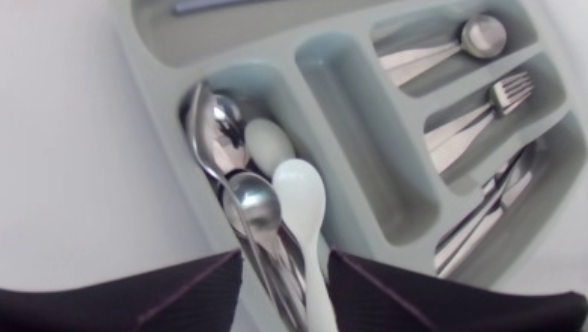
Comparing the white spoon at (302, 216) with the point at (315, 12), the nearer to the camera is the white spoon at (302, 216).
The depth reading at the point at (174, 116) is 15.5 cm.
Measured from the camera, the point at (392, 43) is 24.9 cm away.
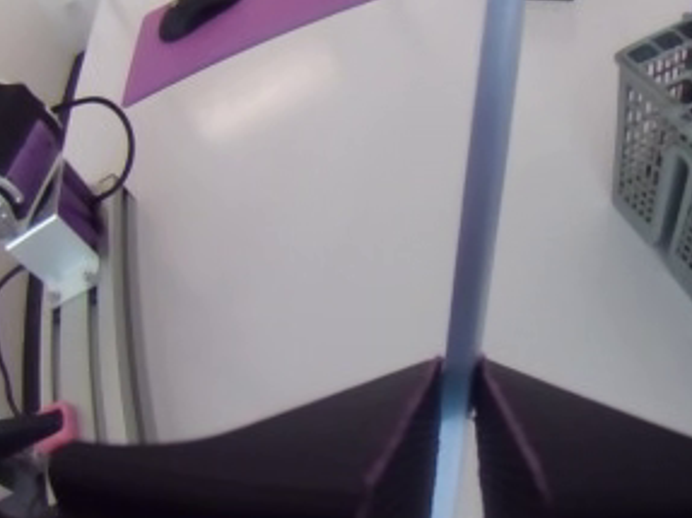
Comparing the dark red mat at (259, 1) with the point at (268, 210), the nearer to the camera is the point at (268, 210).
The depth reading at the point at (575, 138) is 36.6 cm.
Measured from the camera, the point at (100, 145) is 57.2 cm away.
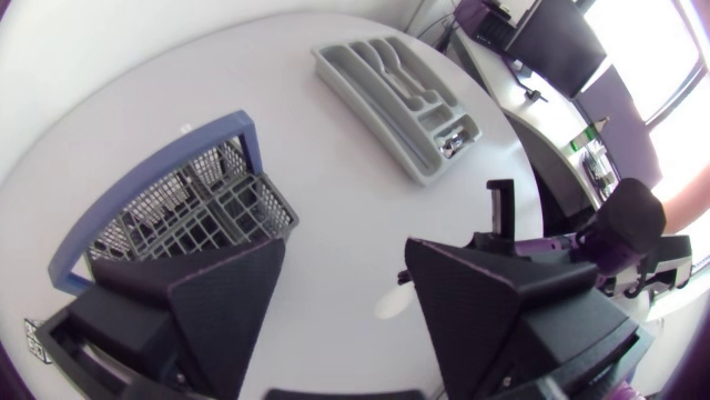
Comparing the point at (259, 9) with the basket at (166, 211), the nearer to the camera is the basket at (166, 211).
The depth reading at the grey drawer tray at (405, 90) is 57.3 cm.
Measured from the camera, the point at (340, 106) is 49.0 cm away.
